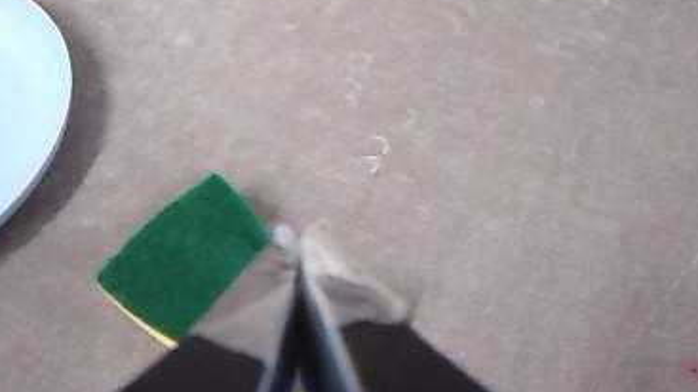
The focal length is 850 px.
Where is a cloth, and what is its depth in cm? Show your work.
Location: (185, 254)
Opposite edges: (131, 315), (246, 199)
Size in pixels = √((246 − 131)² + (315 − 199)²) = 163 px
True size ≈ 6.6 cm
Depth = focal length × true size / size in pixels = 850 × 6.6 / 163 = 34.4 cm
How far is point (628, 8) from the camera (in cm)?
46.6
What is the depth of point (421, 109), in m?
0.433
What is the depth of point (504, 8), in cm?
47.3
